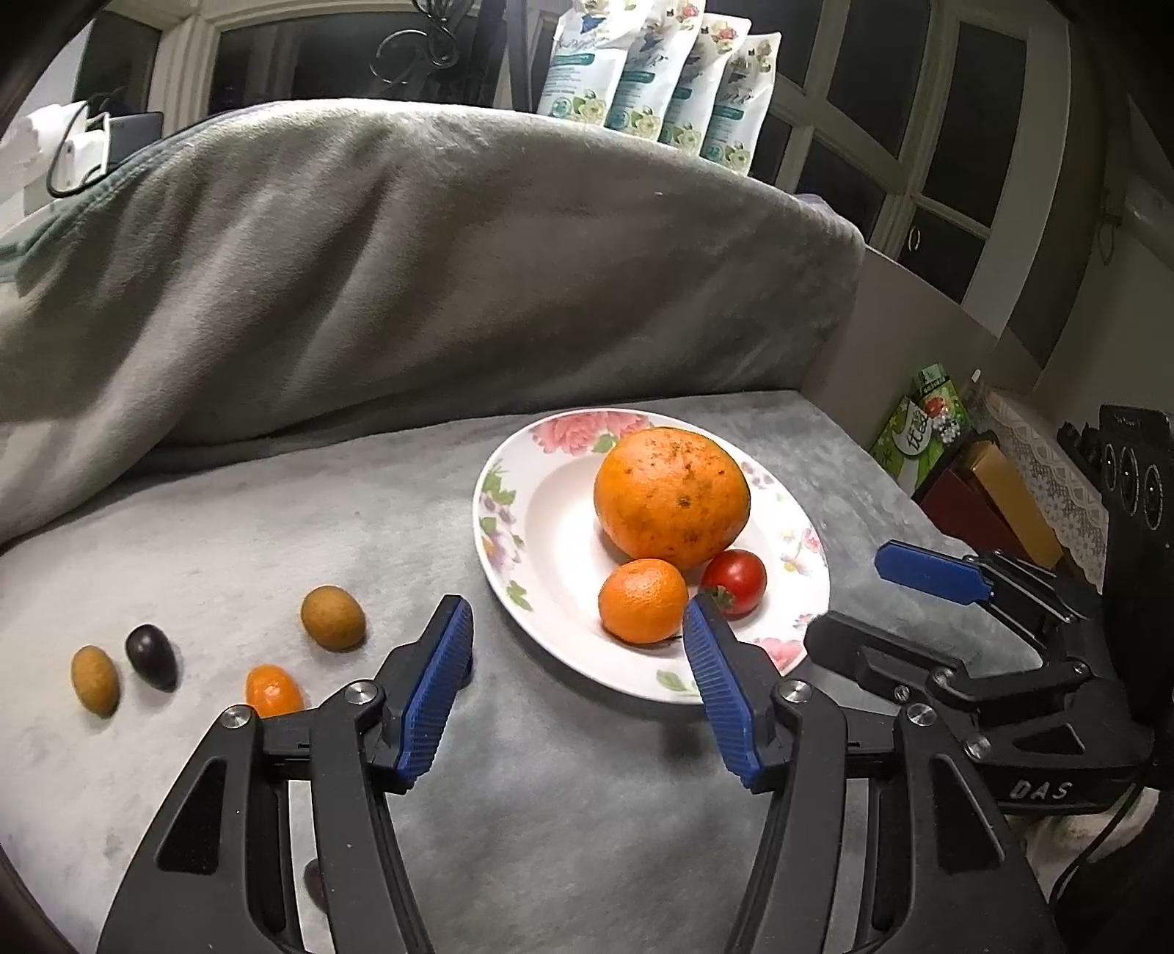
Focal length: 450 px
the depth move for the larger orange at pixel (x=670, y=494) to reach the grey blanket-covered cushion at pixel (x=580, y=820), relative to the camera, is closer
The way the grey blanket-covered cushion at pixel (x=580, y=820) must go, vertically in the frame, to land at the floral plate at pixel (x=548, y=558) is up.
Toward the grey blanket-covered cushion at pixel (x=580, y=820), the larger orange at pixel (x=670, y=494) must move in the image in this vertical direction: down.
